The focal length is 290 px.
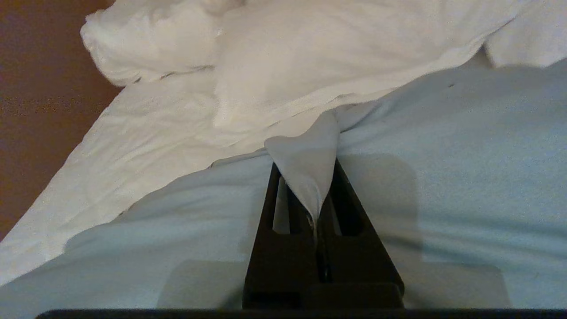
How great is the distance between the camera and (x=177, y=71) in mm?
943

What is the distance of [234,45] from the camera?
717 mm

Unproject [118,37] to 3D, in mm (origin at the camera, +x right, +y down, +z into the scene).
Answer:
(-502, -368, 856)

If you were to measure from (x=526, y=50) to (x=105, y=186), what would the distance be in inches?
35.47

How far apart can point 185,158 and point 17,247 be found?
378 millimetres

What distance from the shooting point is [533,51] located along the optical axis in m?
0.495

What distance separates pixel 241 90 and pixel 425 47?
419mm

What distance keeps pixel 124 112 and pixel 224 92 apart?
0.417m

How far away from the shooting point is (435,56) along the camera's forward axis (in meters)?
0.607

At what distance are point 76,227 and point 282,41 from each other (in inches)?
23.55

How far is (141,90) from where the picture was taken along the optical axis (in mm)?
997

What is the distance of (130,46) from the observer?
0.862 metres

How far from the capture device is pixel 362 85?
64.2 cm

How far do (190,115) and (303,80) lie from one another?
34.1 cm

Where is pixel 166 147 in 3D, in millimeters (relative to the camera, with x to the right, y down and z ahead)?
(-300, -30, 723)

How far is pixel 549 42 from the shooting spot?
19.29 inches

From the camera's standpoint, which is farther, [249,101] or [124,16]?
[124,16]

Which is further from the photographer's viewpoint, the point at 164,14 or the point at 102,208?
the point at 164,14

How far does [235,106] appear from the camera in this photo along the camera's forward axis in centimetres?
69.9

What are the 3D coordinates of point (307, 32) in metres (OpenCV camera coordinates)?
(0.050, -0.289, 0.650)
